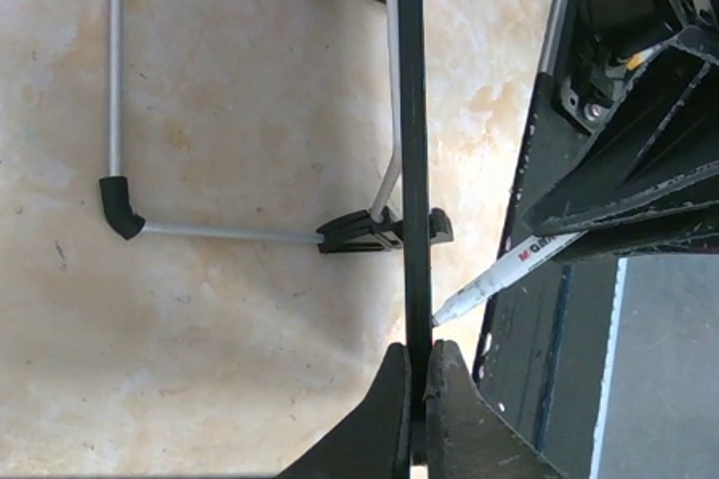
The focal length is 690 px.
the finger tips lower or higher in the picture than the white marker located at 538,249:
Lower.
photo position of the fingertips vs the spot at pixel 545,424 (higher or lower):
Higher.
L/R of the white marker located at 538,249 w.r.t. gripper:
Right.
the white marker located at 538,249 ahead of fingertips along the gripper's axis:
83 mm.
